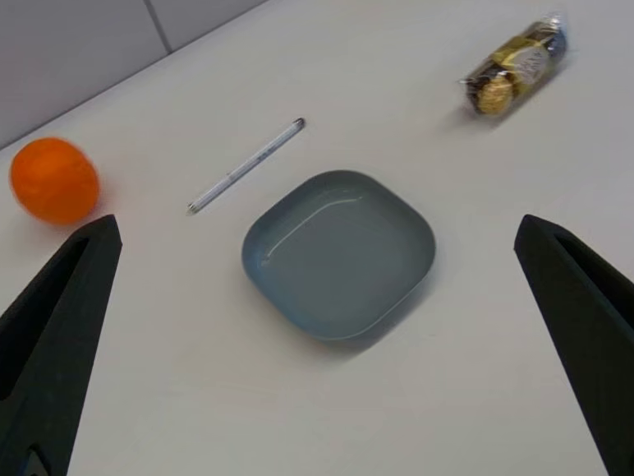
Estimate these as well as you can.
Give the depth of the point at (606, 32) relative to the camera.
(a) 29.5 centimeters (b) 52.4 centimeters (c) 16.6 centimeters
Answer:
(b) 52.4 centimeters
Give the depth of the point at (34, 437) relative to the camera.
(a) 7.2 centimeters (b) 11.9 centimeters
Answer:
(a) 7.2 centimeters
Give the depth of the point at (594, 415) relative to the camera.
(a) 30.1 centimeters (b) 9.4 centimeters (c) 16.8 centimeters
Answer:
(b) 9.4 centimeters
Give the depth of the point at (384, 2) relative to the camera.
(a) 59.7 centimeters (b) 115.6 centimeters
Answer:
(a) 59.7 centimeters
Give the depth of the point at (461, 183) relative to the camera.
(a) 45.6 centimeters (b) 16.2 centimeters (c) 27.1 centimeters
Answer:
(a) 45.6 centimeters
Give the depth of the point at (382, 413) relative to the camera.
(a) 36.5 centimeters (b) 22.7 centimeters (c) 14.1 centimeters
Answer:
(a) 36.5 centimeters
